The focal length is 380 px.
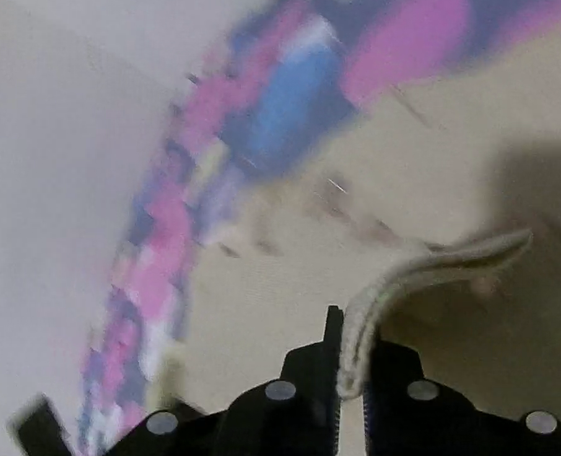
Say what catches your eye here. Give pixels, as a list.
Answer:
- sweater [434, 268]
- wall [13, 163]

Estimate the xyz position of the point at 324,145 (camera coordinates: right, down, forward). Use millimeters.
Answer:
(33, -64, 293)

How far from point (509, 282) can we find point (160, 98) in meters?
1.168

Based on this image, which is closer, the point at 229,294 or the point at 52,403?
the point at 229,294

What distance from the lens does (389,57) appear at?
271 mm

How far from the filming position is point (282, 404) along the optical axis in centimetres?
7.8

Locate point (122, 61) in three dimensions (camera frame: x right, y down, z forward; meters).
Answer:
(-0.515, -0.504, 1.042)

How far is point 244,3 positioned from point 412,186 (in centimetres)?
74.7

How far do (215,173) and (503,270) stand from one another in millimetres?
412

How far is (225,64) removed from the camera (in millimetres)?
729

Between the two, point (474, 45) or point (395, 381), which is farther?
point (474, 45)

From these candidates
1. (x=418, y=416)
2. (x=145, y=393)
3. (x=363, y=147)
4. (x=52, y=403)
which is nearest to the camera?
(x=418, y=416)

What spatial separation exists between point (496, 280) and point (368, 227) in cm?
8.8

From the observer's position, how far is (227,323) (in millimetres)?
301

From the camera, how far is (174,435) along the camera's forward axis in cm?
6.9

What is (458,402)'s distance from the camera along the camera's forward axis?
2.74 inches

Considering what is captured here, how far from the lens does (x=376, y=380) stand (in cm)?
8.3

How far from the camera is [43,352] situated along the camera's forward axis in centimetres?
85.4
